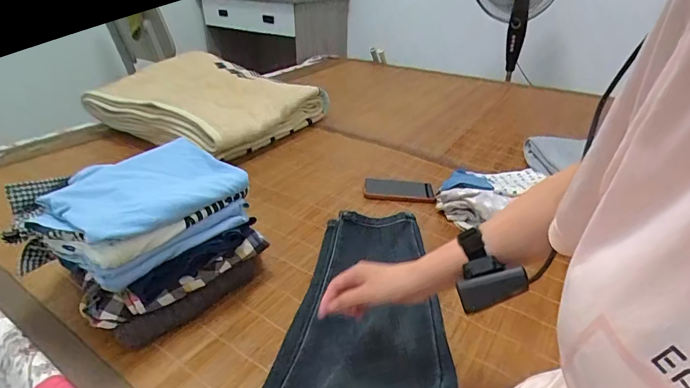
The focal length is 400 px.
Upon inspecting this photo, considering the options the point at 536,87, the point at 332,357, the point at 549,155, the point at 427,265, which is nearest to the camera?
the point at 427,265

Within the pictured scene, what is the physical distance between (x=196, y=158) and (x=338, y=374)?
40.1 cm

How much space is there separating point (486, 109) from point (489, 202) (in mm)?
774

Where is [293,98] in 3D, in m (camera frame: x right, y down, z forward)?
(-0.180, -0.333, 1.379)

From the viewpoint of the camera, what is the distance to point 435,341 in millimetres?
517

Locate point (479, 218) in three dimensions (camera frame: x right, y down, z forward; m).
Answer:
(0.262, 0.048, 0.777)

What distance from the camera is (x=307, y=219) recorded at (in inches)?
32.48

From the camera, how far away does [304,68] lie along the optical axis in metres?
1.879

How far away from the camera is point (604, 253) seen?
0.807 ft

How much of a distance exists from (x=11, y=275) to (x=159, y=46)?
1513 millimetres

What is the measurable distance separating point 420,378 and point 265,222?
0.434m

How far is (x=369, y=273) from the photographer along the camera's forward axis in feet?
1.559

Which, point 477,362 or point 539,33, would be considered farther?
point 539,33

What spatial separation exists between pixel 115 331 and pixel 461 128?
104.8 centimetres

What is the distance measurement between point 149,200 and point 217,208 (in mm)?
96

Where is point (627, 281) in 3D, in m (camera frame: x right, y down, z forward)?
(0.157, 0.049, 0.221)

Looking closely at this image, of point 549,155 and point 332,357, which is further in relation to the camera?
point 549,155

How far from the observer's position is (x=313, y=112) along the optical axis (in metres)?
1.244

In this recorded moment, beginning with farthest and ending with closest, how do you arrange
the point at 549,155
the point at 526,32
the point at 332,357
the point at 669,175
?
the point at 526,32
the point at 549,155
the point at 332,357
the point at 669,175

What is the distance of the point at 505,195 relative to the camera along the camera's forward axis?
2.541 feet

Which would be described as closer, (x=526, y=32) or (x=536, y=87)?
(x=526, y=32)

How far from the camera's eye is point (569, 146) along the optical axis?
38.81 inches

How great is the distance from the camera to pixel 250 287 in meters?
0.639
